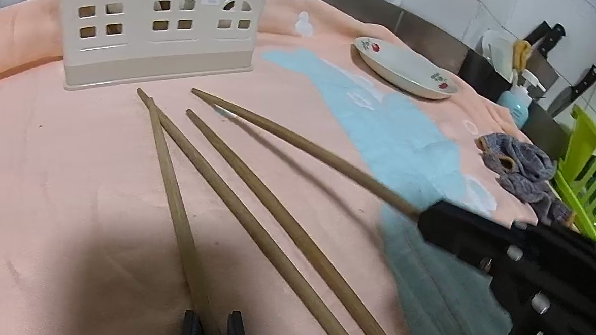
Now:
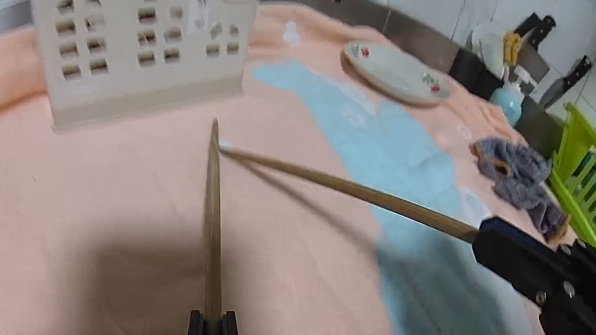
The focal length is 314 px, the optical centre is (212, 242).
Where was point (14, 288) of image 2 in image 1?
[8, 217]
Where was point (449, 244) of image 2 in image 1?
hidden
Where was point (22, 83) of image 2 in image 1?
[39, 47]
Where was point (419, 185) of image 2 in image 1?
[422, 164]
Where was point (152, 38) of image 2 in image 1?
[167, 7]
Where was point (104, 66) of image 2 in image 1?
[120, 30]
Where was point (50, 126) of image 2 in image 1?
[62, 85]
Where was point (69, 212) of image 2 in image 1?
[72, 154]
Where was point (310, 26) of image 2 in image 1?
[323, 18]
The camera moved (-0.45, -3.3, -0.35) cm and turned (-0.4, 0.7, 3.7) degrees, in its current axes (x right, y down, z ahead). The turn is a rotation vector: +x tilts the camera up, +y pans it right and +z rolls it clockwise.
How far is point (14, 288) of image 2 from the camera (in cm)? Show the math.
Same point in image 1: (8, 217)
Lens distortion: too large to triangulate
Depth ≈ 14.9 cm
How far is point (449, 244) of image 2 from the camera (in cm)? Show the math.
Same point in image 1: hidden, so can't triangulate
Depth ≈ 20.2 cm
